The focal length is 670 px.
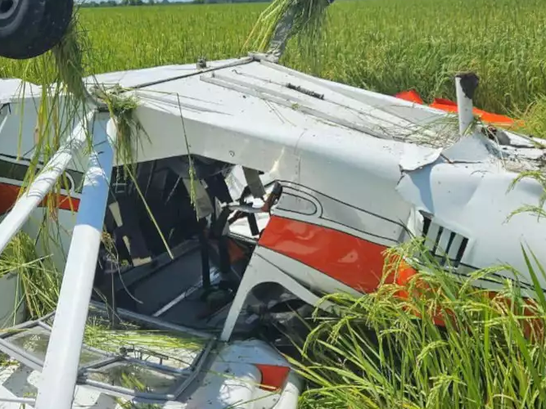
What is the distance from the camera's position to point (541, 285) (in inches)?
89.1

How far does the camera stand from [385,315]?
236 centimetres

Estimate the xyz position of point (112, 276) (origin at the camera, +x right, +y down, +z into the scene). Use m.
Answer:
(-0.79, 0.35, 3.33)

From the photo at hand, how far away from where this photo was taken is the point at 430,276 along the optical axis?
2.21 metres

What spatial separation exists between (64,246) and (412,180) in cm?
185

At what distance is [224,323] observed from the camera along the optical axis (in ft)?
9.80

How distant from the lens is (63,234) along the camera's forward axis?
132 inches

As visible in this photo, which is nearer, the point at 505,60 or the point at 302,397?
the point at 302,397

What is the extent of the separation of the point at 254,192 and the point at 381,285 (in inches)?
71.8

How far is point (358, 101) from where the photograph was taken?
3522mm

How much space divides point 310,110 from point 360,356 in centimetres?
117

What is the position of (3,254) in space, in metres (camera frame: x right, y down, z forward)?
(-1.36, 0.26, 3.45)

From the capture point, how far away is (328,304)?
263cm

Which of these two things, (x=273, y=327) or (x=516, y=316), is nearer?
(x=516, y=316)

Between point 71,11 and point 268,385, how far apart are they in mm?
1601

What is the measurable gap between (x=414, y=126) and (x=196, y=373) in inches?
57.7

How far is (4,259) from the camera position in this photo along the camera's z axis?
3.44m

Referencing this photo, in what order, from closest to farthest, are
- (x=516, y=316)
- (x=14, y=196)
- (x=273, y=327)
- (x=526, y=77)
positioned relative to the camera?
(x=516, y=316) < (x=273, y=327) < (x=14, y=196) < (x=526, y=77)

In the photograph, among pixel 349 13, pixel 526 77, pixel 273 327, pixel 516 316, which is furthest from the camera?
pixel 349 13

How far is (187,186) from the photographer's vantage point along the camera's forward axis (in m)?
3.56

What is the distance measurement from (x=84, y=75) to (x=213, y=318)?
1.35 meters

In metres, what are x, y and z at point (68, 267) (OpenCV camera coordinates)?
(-0.66, 0.21, 2.18)
